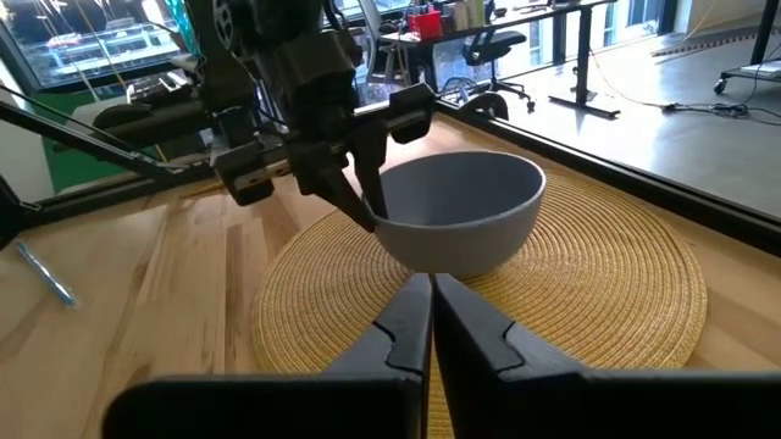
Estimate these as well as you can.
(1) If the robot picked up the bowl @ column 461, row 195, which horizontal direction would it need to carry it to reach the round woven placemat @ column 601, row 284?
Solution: right
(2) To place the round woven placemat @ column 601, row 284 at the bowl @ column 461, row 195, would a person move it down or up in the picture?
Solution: up
